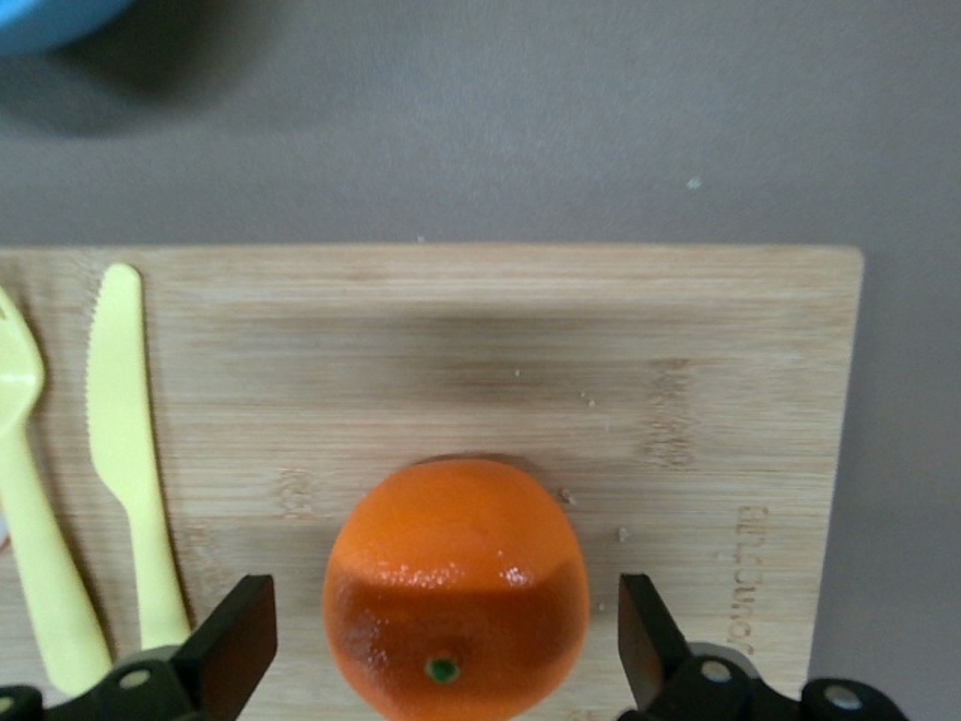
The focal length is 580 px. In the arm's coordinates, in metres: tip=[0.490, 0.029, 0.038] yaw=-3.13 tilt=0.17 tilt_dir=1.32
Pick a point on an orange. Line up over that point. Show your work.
Orange: pixel (455, 585)
Going straight down, the gripper lands at: (448, 587)
Offset right in the picture ≈ 0.004 m
Offset up in the picture ≈ 0.013 m
Picture right, in the arm's axes = (cos(yaw), sin(yaw)) = (cos(-3.13), sin(-3.13)) = (-1.000, -0.012)
Picture up, in the arm's axes = (-sin(yaw), cos(yaw)) = (0.012, -1.000)
Move = offset right * picture right + offset up * picture up = 0.004 * (-1.000, -0.012) + 0.013 * (0.012, -1.000) = (-0.004, -0.013) m
New position = tip + move = (0.490, 0.029) + (-0.004, -0.013) = (0.486, 0.016) m
Distance to move = sqrt((-0.004)^2 + (-0.013)^2) = 0.014 m
Lined up already (within 0.02 m)? 0.014 < 0.02, so yes
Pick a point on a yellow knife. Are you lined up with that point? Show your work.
Yellow knife: pixel (129, 451)
Going straight down, the gripper lands at: (448, 587)
Offset right in the picture ≈ -0.108 m
Offset up in the picture ≈ 0.028 m
Picture right, in the arm's axes = (cos(yaw), sin(yaw)) = (cos(-3.13), sin(-3.13)) = (-1.000, -0.012)
Picture up, in the arm's axes = (-sin(yaw), cos(yaw)) = (0.012, -1.000)
Move = offset right * picture right + offset up * picture up = -0.108 * (-1.000, -0.012) + 0.028 * (0.012, -1.000) = (0.108, -0.027) m
New position = tip + move = (0.490, 0.029) + (0.108, -0.027) = (0.598, 0.002) m
Distance to move = sqrt(0.108^2 + (-0.027)^2) = 0.111 m
Lined up (within 0.02 m)? 0.111 >= 0.02, so no
